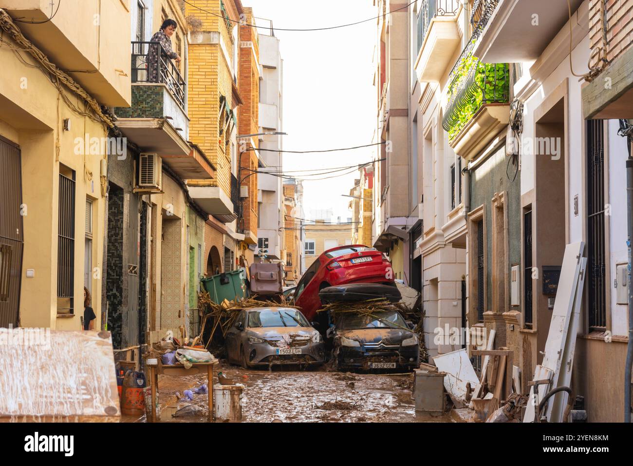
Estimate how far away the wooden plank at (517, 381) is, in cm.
996.1
